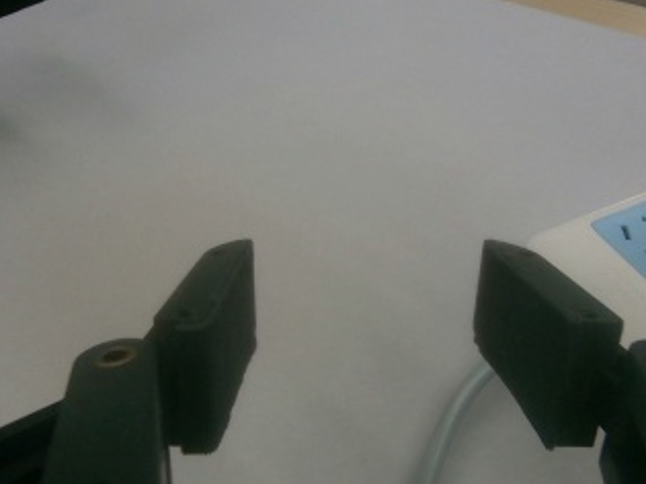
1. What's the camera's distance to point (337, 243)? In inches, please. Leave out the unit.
9.1
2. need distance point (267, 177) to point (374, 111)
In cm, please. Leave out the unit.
8.7
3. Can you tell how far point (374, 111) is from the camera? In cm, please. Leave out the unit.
29.5
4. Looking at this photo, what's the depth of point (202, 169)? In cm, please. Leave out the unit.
27.5
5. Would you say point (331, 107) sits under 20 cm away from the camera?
No
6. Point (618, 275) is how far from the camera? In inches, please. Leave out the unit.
6.7
